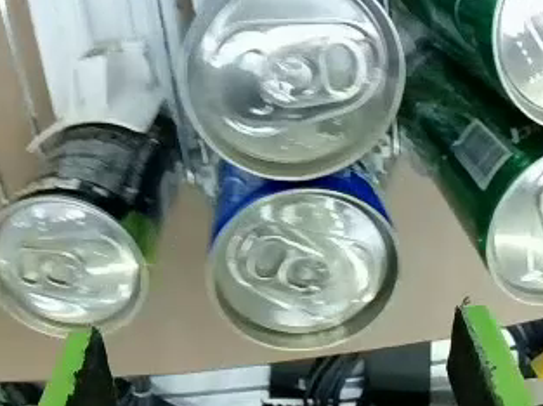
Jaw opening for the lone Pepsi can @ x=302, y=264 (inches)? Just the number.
2.0
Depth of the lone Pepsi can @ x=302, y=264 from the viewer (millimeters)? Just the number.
161
